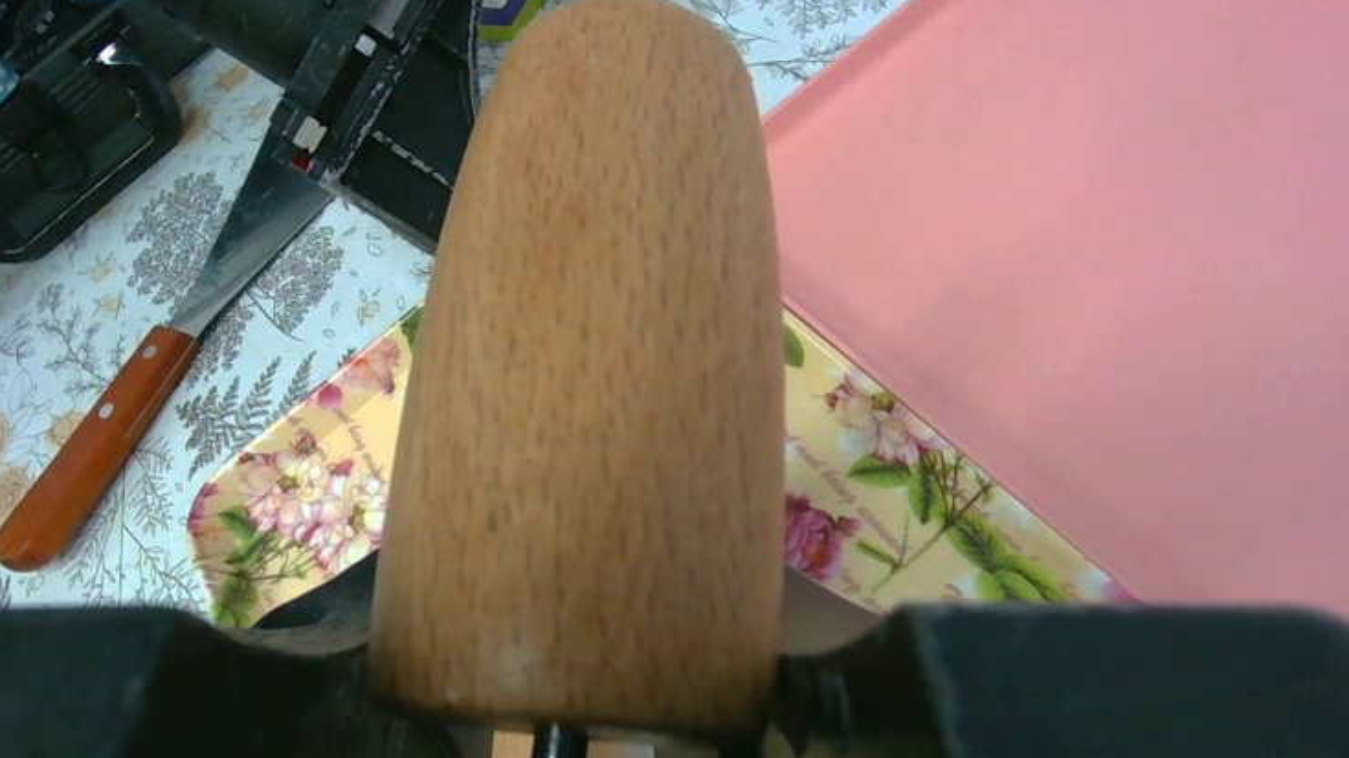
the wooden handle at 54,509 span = 11 centimeters.
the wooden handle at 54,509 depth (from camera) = 32 centimeters.
